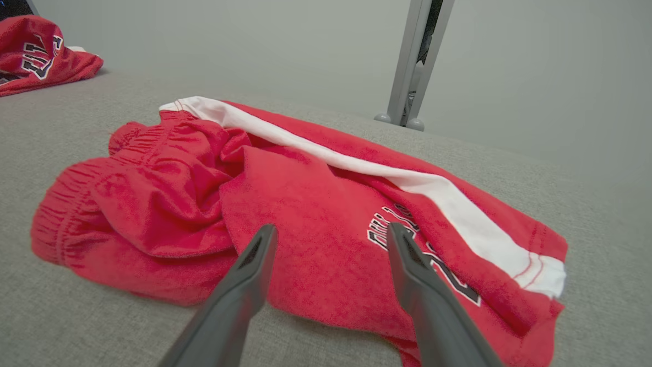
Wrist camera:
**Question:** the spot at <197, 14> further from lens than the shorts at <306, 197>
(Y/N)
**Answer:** Y.

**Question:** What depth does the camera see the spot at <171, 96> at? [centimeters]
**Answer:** The spot at <171, 96> sits about 33.2 centimeters away.

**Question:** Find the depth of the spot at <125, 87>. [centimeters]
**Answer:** Roughly 33.8 centimeters from the viewpoint.

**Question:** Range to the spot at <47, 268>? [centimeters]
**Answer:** It's about 14.9 centimeters away.

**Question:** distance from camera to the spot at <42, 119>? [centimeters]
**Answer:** 26.1 centimeters or so.

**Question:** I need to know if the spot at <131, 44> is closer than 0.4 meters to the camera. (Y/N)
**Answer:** N.

